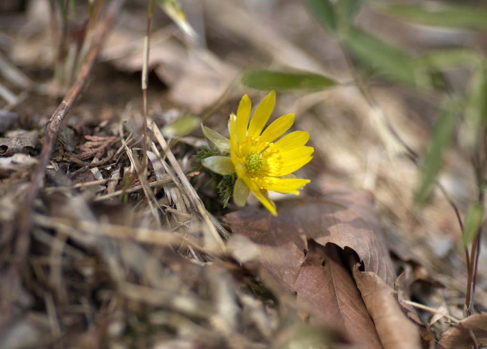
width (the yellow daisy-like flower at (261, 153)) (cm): 4.1
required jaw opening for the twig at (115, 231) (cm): 0.3
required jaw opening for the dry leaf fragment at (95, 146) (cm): 0.9
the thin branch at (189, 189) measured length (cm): 4.8
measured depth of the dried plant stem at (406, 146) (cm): 18.2
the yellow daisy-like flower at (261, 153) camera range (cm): 18.3
